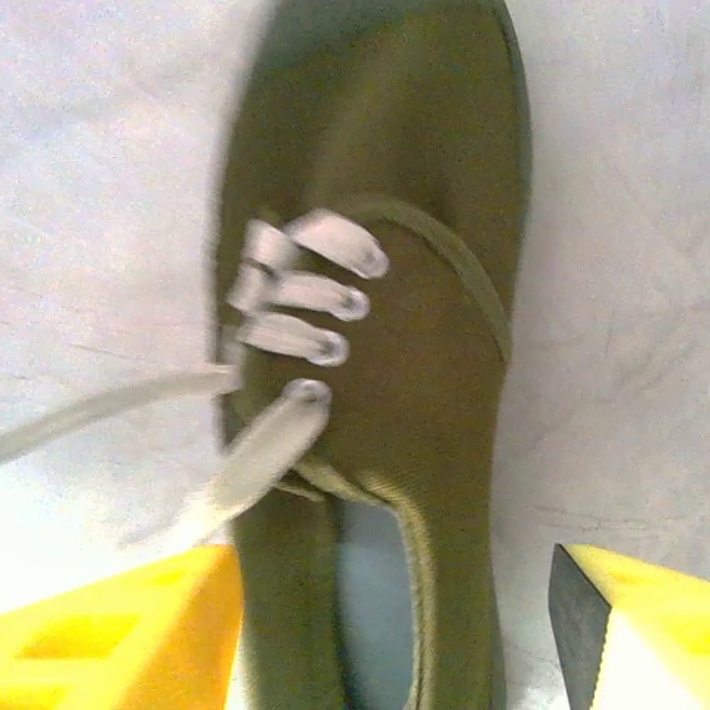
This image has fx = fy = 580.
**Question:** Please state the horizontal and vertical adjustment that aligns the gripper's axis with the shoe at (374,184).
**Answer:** 0.2 in to the left / 1.9 in up

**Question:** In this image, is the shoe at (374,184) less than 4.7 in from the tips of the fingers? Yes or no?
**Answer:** Yes

